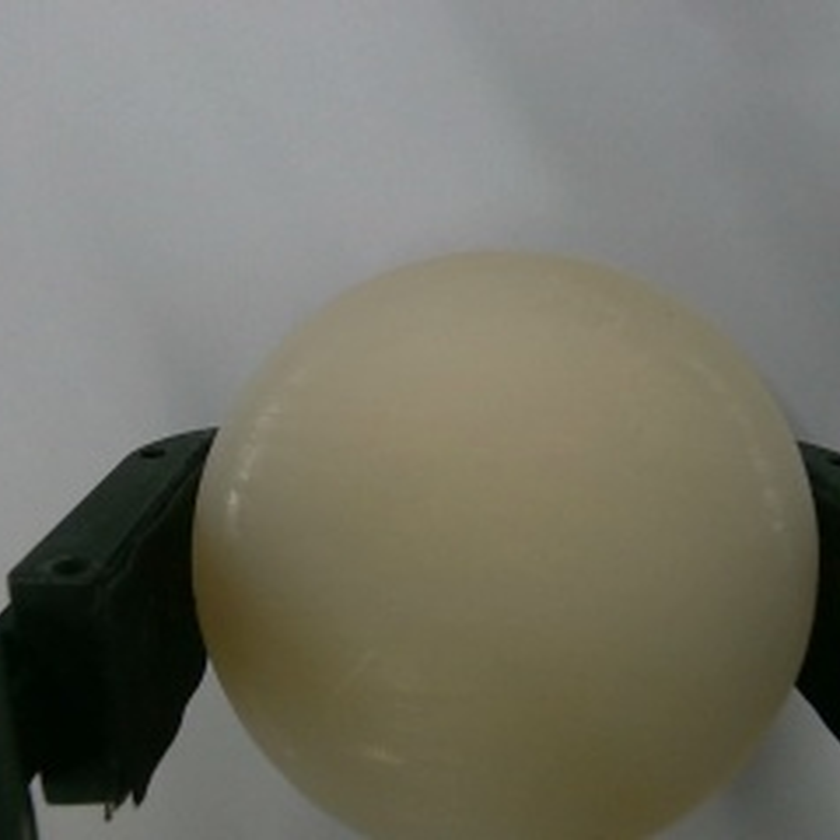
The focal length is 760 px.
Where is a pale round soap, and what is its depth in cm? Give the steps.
Pixel: (505, 537)
Opposite edges: (197, 546), (813, 546)
Size in pixels = 813 - 197 = 616 px
Real size: about 6.3 cm
Distance = focal length * real size / size in pixels = 760 * 6.3 / 616 = 7.8 cm
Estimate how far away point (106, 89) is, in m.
0.107
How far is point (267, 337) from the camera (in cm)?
10.8
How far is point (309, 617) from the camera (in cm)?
7.7
